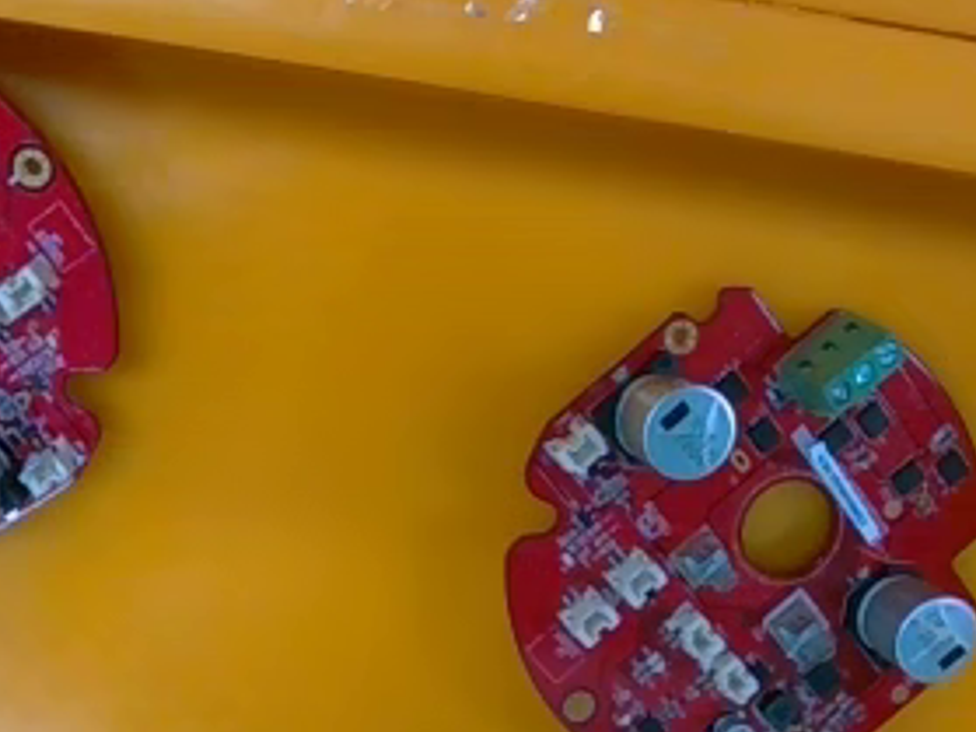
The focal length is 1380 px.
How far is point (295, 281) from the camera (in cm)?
24.1
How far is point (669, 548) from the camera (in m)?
0.25
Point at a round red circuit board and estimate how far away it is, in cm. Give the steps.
Pixel: (652, 628)
Edges: (560, 719), (936, 383)
Size in the image = √((936 - 560)² + (719 - 383)²) = 504 px
Real size ≈ 9.1 cm
Depth = focal length · real size / size in the image = 1380 · 9.1 / 504 = 24.9 cm
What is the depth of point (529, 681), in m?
0.27
